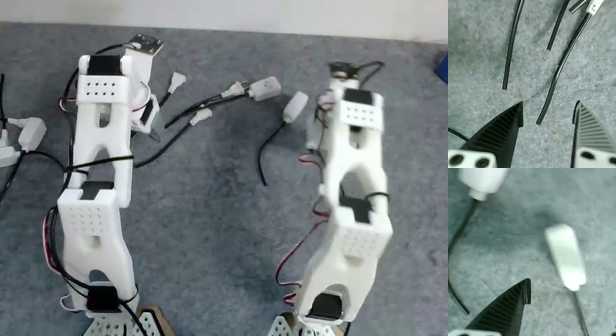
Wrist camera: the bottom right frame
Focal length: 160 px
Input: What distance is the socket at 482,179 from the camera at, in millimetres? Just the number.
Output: 116
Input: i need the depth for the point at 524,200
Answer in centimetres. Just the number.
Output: 13.9
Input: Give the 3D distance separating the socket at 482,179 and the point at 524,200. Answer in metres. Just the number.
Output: 0.038
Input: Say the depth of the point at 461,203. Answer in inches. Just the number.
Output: 5.6
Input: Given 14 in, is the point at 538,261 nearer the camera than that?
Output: Yes
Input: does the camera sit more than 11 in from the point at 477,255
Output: No
